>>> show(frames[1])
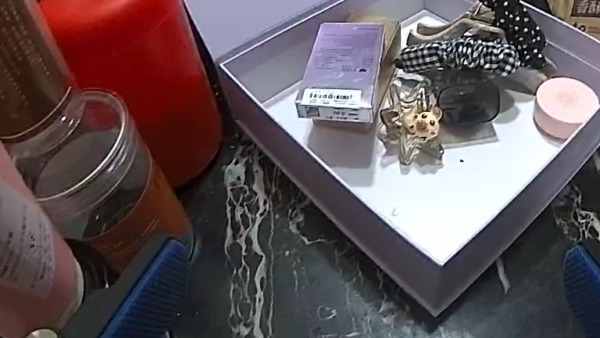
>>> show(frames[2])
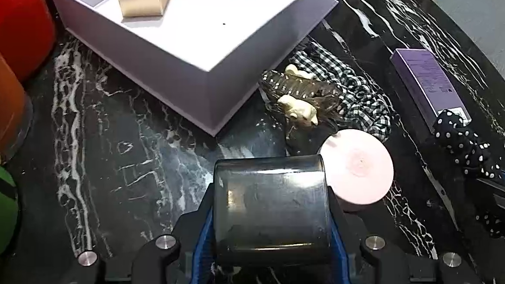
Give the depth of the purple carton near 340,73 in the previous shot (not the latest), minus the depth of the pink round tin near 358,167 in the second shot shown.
0.173 meters.
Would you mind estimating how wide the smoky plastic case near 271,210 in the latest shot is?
0.042 meters.
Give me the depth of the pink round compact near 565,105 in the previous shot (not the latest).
0.334 meters.
